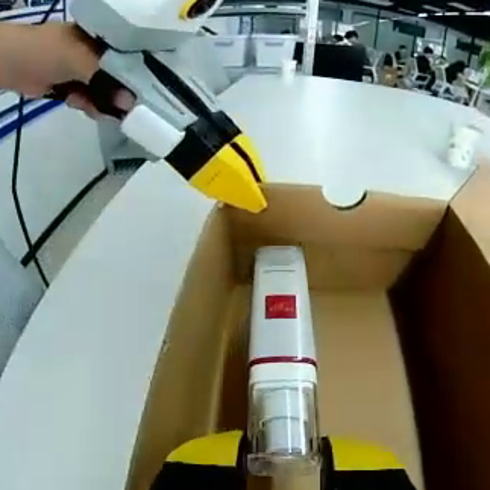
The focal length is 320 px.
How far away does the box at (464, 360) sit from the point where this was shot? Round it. Around 16 centimetres.
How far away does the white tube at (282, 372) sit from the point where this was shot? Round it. Around 12 centimetres.
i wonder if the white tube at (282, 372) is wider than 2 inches No.
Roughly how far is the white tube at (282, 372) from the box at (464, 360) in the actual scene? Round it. Around 11 centimetres.
